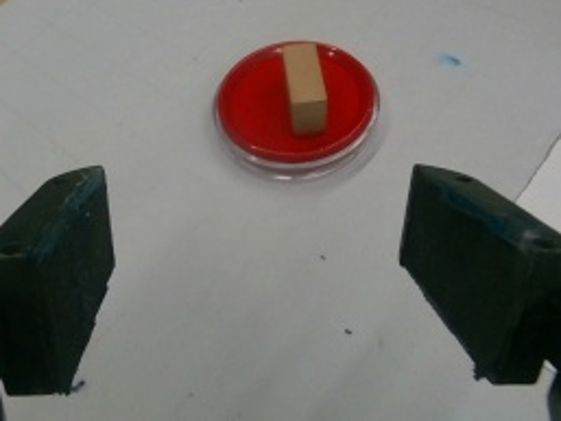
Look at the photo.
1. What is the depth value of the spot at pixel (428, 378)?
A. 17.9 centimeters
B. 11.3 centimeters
A
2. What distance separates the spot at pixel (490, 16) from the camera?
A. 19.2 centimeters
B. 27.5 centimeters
B
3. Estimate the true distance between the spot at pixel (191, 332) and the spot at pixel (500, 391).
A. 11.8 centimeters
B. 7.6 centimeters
A
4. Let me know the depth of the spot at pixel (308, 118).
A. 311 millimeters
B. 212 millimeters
B
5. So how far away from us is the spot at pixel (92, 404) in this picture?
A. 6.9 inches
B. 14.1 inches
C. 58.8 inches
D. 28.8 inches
A
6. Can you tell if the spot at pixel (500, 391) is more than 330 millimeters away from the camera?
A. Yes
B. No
B
